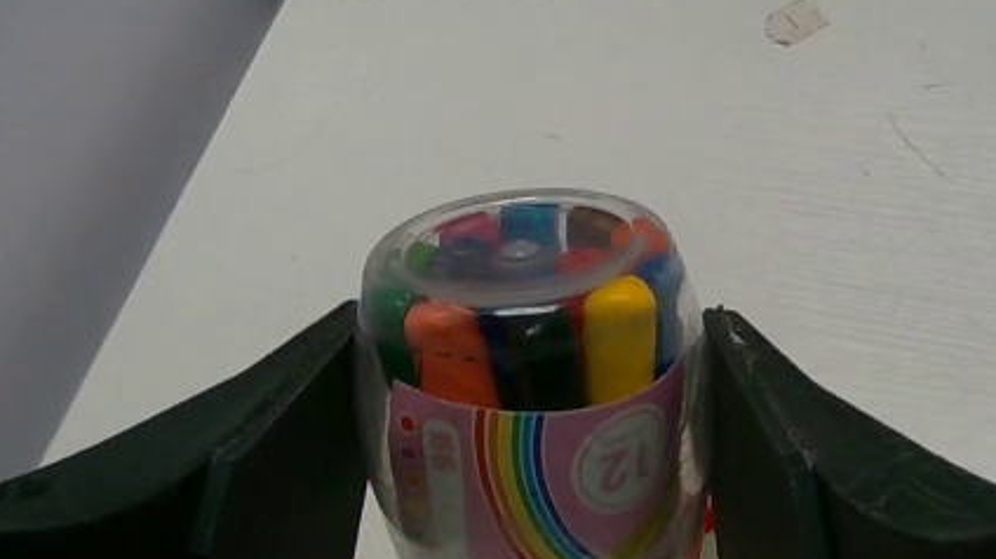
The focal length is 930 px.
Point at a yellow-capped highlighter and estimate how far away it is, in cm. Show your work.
Pixel: (621, 313)
Edges: (620, 278), (620, 398)
Span in pixels = 398 − 278 = 120 px
Actual span ≈ 1.5 cm
Distance = focal length × actual span ÷ span in pixels = 930 × 1.5 ÷ 120 = 11.6 cm
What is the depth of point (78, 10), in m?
0.42
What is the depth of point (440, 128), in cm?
42.9
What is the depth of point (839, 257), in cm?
35.6
